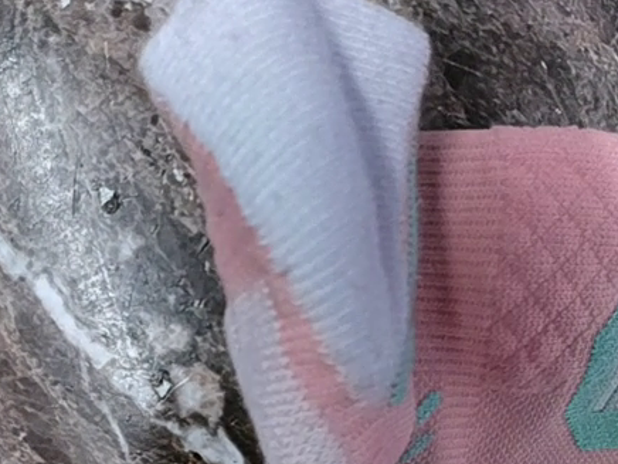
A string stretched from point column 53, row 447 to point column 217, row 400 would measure 4.2 cm.
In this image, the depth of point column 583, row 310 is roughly 8.5 cm.
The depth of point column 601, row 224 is 8.4 cm.
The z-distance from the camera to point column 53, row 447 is 9.4 cm.
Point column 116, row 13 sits 9.5 cm from the camera.
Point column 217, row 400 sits 9.7 cm from the camera.
